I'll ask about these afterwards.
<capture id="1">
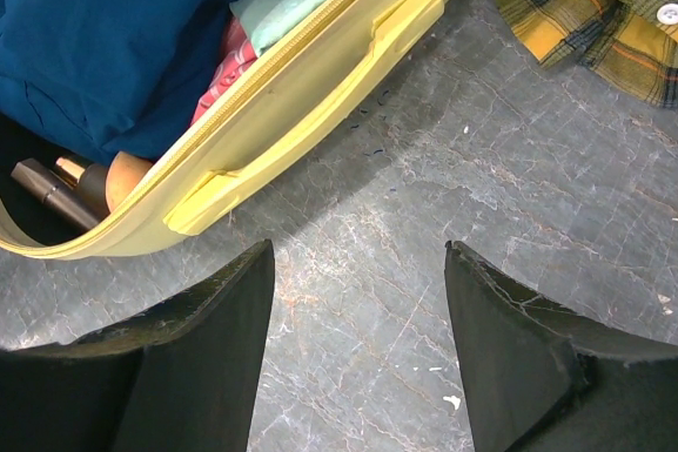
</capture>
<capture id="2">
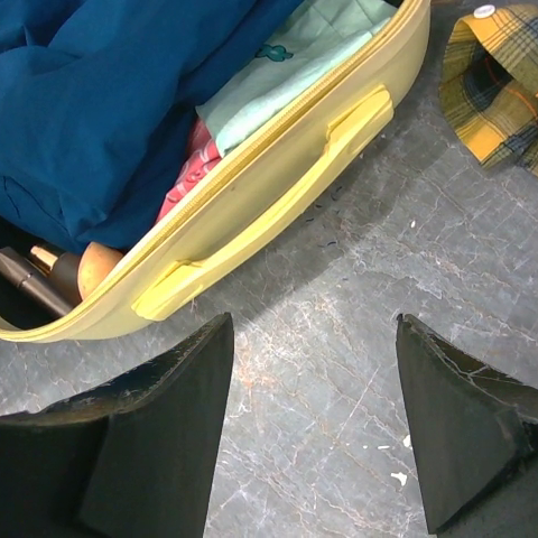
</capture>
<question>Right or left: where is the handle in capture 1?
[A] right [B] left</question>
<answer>B</answer>
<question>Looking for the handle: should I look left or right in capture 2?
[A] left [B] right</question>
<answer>B</answer>
